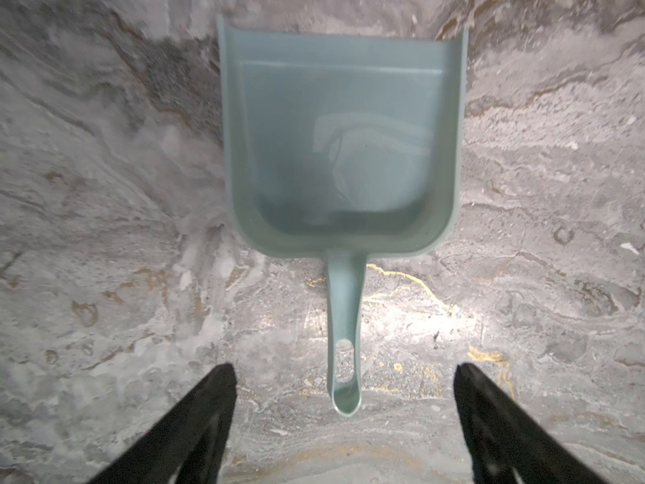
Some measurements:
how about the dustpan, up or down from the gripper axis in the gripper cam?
Up, as the camera sees it.

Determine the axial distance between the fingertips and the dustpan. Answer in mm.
106 mm in the pointing direction.

